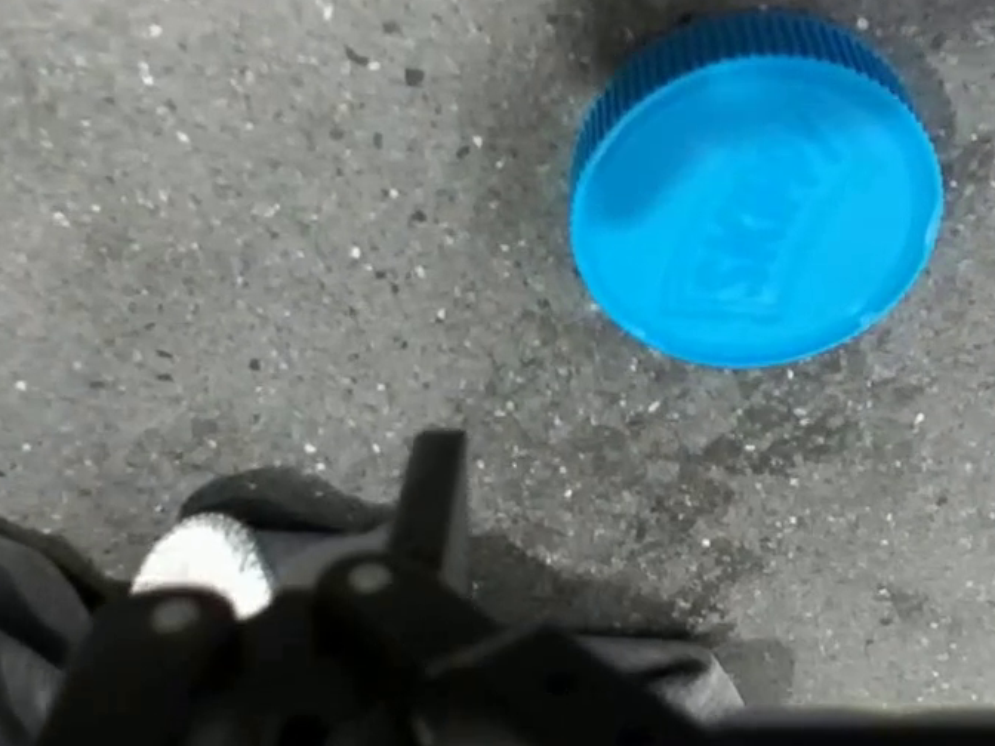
Q: How much jaw opening does the blue lid require?
A: 7.1 centimeters wide.
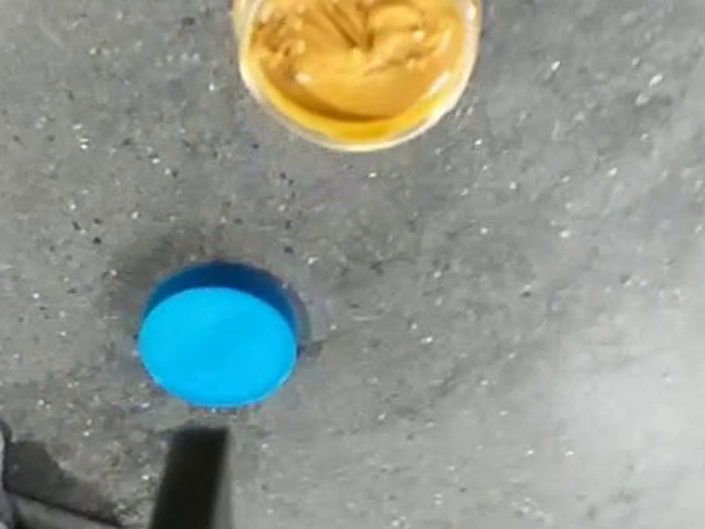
Q: How much jaw opening does the lid require?
A: 7.6 centimeters wide.
